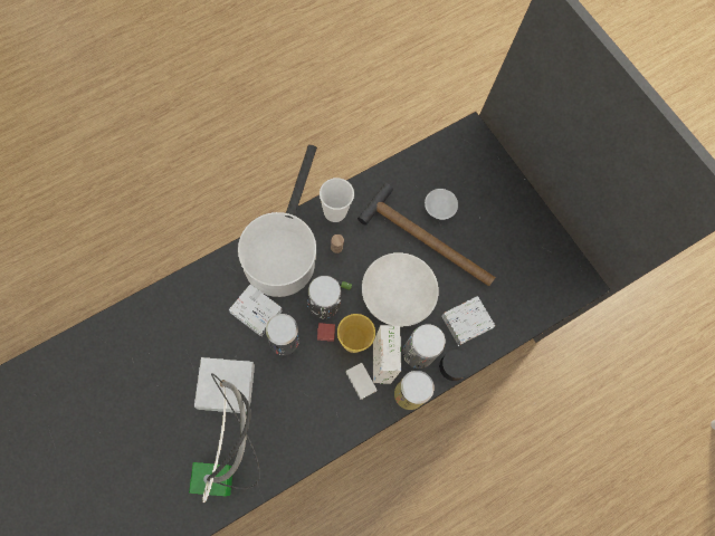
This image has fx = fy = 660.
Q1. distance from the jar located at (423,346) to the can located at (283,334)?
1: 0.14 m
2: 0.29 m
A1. 2

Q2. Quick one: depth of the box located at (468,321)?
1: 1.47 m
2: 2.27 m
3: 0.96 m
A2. 1

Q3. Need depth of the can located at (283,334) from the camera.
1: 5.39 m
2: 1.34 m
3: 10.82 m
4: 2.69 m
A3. 2

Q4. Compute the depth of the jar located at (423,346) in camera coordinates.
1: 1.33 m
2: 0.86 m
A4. 1

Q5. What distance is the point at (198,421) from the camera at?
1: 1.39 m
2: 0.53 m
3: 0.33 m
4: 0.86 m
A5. 1

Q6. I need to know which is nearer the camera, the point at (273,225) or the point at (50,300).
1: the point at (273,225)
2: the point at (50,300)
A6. 1

